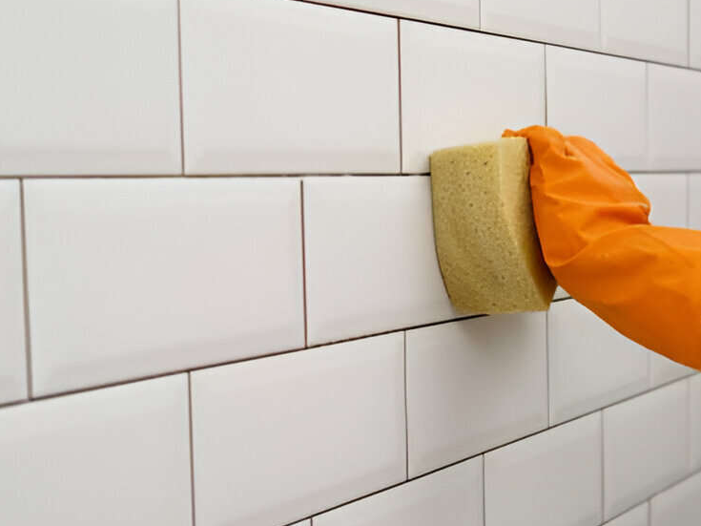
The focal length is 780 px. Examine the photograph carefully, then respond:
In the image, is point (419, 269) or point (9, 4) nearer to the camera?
point (9, 4)

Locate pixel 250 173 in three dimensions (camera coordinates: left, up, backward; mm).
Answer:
(70, 63, -558)

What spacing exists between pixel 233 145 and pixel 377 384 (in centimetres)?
23

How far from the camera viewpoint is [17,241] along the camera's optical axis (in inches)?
18.0

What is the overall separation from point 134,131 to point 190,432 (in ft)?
0.66

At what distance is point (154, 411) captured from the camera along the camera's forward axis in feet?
1.69

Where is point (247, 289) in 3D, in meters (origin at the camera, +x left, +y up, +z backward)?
(0.07, -0.02, -0.56)

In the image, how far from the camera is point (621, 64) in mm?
884

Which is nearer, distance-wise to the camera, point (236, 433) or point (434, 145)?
point (236, 433)

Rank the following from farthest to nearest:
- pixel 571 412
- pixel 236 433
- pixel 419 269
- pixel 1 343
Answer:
pixel 571 412 → pixel 419 269 → pixel 236 433 → pixel 1 343

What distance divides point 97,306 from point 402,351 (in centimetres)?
27

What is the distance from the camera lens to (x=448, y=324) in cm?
70

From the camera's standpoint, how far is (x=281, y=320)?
579 millimetres

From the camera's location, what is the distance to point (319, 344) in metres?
0.60

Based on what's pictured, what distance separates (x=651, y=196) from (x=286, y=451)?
1.89 feet

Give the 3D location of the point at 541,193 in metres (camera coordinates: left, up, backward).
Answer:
(-0.15, 0.06, -0.62)

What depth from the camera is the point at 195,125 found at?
1.74ft

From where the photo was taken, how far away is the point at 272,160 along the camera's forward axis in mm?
570

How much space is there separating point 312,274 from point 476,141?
227 mm

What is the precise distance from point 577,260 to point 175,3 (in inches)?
13.5

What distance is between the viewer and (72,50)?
48 cm

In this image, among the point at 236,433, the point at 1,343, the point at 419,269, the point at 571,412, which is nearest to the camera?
the point at 1,343

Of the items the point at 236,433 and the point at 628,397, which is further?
the point at 628,397
